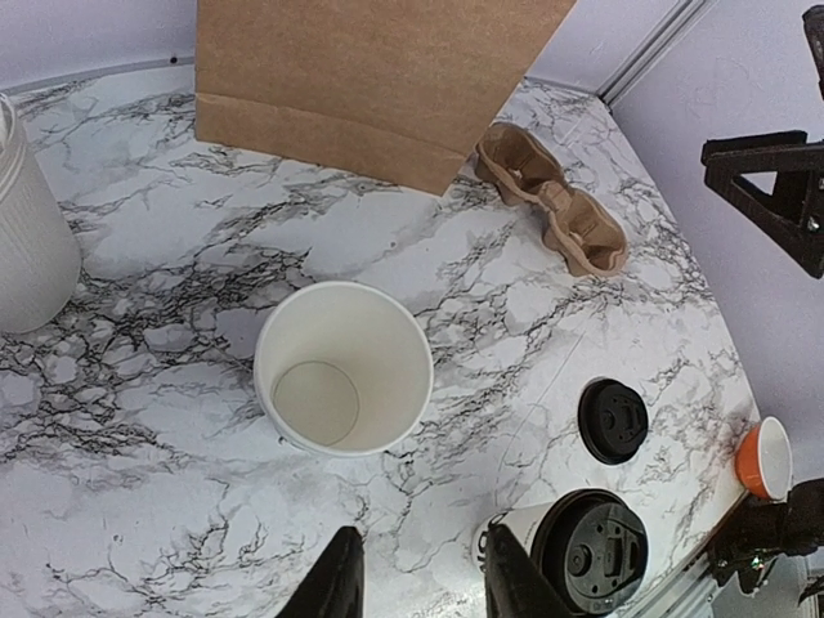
[request] Give me the position of the round black plastic lid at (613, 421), taking the gripper's closed fingertip point as the reference, in millimetres along the camera axes (x forward, y right, z down).
[reply] (298, 189, 49)
[request] Give the 3D coordinates of the lidless white cup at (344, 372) relative to the camera origin, in millimetres, with the axis convention x forward, y right, z down.
[reply] (309, -55, 40)
